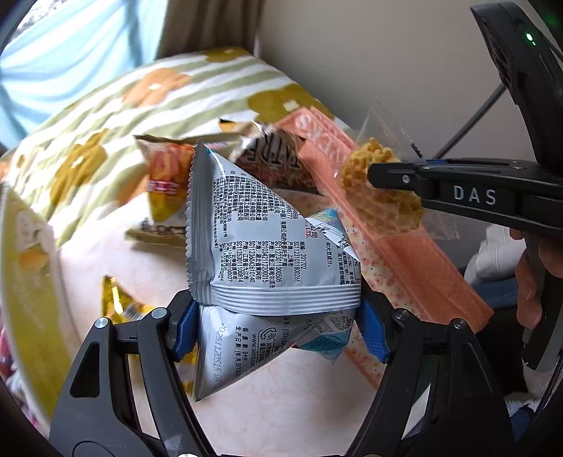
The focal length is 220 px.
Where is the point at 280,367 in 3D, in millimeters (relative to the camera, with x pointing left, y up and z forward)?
(-1, -146, 172)

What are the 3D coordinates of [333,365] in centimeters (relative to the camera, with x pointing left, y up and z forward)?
(-5.6, -15.3, 17.9)

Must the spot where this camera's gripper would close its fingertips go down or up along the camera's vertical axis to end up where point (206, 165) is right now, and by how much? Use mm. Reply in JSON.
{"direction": "up", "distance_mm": 58}

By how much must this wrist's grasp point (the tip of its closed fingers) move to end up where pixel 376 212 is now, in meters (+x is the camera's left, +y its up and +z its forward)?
(-0.071, 0.038, 0.015)

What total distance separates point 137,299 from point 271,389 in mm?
163

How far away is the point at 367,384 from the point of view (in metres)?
0.17

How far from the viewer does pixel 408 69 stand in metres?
0.46

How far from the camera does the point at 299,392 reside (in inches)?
6.29

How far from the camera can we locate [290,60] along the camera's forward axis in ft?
2.79

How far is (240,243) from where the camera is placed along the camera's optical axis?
8.2 centimetres

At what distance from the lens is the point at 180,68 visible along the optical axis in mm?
700

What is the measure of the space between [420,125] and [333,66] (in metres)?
0.42

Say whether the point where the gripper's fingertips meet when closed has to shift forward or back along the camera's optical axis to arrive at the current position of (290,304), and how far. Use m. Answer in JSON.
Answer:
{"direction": "back", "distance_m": 0.056}

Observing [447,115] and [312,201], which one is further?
[447,115]

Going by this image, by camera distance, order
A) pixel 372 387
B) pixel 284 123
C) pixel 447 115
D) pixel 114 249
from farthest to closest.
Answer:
pixel 447 115, pixel 284 123, pixel 114 249, pixel 372 387

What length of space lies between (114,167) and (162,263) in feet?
1.44

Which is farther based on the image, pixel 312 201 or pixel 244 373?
pixel 312 201

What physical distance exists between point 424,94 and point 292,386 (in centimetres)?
74.7

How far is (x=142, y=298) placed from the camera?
180mm

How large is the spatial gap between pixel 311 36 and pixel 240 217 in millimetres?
985

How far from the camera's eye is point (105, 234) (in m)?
0.20

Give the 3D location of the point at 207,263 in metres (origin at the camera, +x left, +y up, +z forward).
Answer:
(0.029, -0.019, 0.083)

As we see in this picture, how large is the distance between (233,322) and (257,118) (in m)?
0.61

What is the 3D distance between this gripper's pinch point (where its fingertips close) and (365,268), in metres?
0.15

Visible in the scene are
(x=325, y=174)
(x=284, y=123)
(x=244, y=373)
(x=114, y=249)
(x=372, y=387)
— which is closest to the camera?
(x=244, y=373)

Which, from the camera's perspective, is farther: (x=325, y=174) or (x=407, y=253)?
(x=325, y=174)

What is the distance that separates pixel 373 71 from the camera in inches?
22.33
